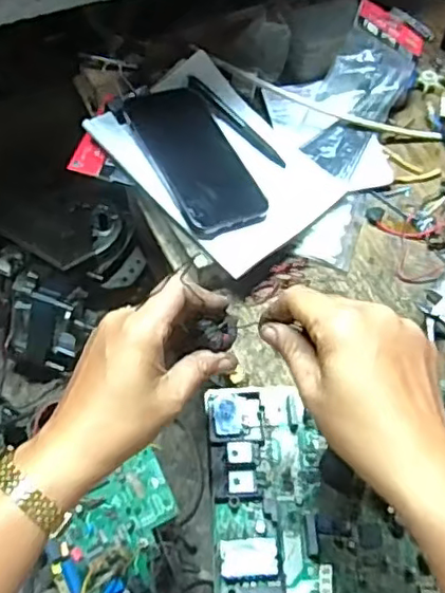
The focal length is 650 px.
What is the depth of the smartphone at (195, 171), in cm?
60.4
